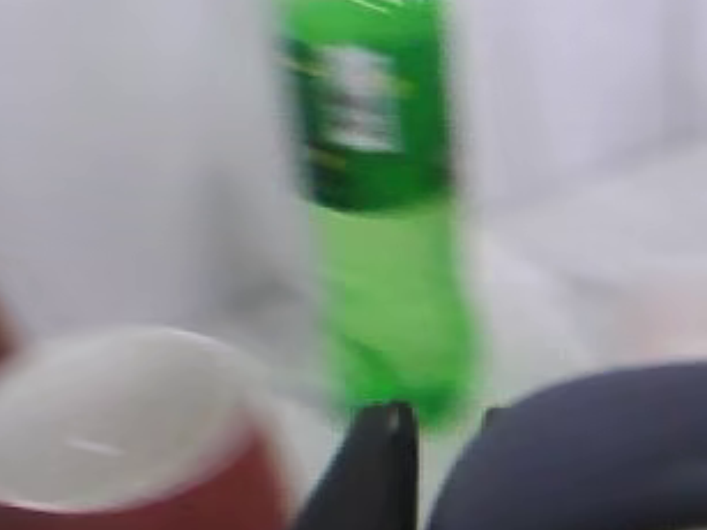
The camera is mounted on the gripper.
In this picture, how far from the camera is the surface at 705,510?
3.0 inches

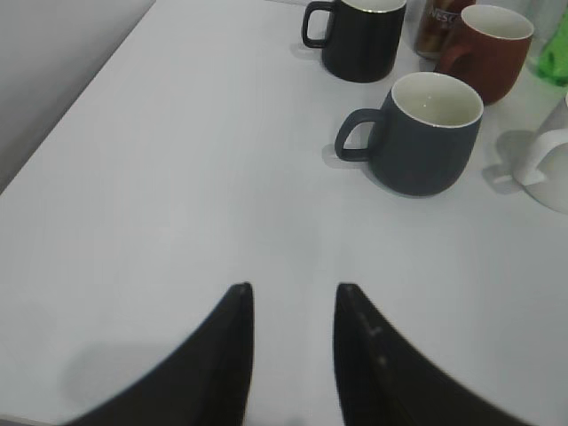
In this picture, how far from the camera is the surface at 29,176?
15.0 inches

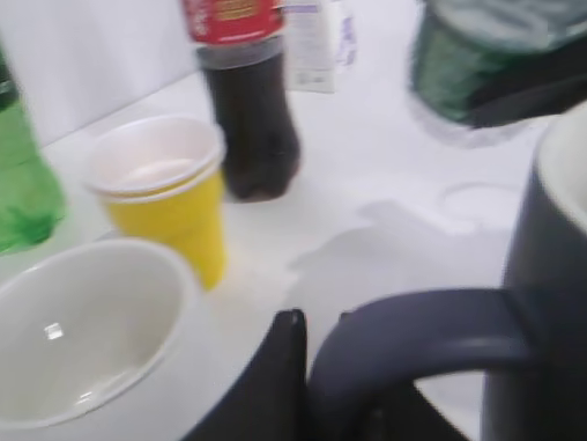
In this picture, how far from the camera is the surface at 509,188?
14.6 inches

